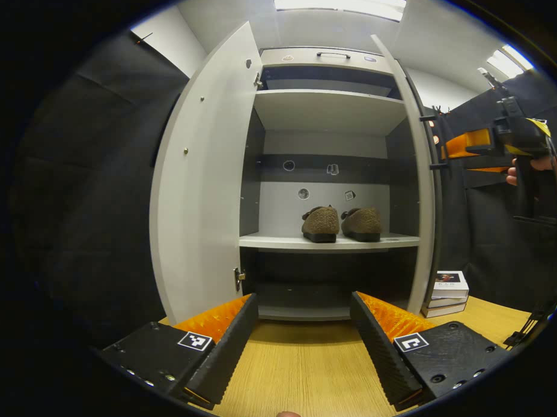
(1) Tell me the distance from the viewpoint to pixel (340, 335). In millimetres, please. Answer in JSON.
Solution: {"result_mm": 409}
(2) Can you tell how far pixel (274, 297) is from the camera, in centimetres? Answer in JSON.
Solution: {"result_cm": 50.5}
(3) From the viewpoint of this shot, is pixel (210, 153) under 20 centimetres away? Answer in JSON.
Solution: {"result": false}
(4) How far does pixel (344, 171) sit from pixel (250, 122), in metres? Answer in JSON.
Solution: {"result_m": 0.416}
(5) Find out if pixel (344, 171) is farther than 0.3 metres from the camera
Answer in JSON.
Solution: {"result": true}
